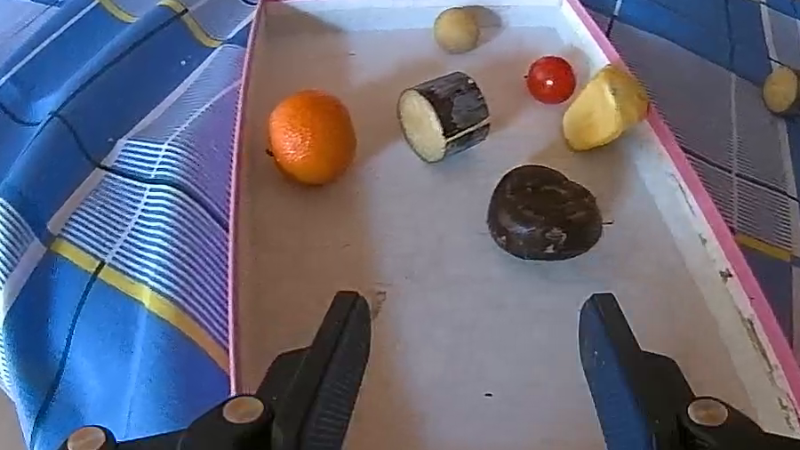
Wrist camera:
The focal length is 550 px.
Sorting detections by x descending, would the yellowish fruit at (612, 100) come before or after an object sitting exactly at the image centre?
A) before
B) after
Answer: A
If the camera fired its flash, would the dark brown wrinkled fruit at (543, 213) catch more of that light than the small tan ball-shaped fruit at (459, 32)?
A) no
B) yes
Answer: B
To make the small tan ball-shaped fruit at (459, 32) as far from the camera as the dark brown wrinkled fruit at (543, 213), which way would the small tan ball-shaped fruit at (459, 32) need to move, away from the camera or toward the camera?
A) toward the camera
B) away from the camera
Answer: A
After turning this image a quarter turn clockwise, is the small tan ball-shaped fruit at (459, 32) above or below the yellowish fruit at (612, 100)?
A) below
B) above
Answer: B
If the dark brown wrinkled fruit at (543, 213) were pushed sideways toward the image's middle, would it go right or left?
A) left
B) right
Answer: A
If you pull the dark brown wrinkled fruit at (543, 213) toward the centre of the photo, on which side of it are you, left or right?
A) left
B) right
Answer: A
